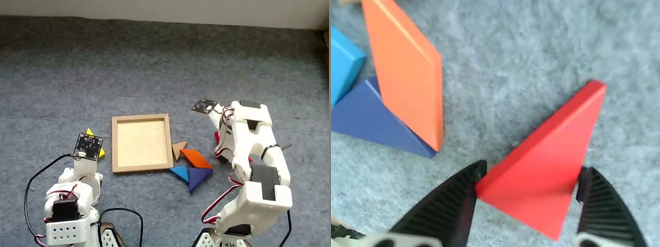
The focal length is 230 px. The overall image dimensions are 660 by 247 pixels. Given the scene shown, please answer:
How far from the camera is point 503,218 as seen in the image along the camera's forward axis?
0.14 metres

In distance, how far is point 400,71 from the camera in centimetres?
9.3

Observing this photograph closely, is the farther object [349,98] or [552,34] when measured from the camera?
[349,98]

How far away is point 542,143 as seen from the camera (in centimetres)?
9.7

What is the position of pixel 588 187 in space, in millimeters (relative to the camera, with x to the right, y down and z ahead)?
(36, 27, 98)

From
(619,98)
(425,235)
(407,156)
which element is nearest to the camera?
(425,235)

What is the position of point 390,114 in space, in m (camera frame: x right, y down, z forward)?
(-0.053, -0.004, 0.110)

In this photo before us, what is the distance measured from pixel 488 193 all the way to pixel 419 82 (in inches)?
2.23

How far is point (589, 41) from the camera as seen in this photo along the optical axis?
8.9 cm

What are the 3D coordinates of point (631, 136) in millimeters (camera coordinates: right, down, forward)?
(58, 6, 103)

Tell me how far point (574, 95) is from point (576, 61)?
0.046 feet

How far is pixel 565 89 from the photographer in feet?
0.33

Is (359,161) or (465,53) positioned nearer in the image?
(465,53)

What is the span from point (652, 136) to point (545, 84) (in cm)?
5.2

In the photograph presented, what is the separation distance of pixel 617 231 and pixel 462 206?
0.06m

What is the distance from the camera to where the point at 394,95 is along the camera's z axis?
0.10 meters

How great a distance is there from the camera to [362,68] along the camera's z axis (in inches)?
4.41

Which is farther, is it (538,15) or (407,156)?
(407,156)

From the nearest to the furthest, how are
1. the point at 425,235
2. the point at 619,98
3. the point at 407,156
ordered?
the point at 425,235, the point at 619,98, the point at 407,156

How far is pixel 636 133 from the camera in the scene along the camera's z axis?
0.336 feet

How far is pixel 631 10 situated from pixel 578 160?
0.203ft

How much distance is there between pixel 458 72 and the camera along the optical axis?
0.343ft

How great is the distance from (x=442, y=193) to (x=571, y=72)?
0.07 m
